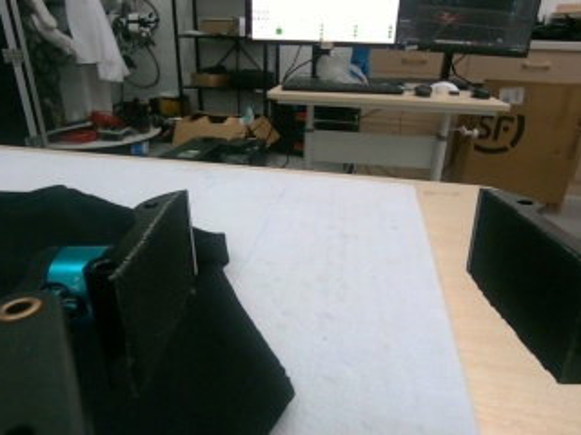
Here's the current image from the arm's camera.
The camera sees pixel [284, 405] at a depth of 15.1 centimeters.
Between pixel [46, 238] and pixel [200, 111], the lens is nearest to pixel [46, 238].
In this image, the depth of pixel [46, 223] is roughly 28.3 centimeters.
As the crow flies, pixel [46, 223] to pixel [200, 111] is 318.0 centimeters.
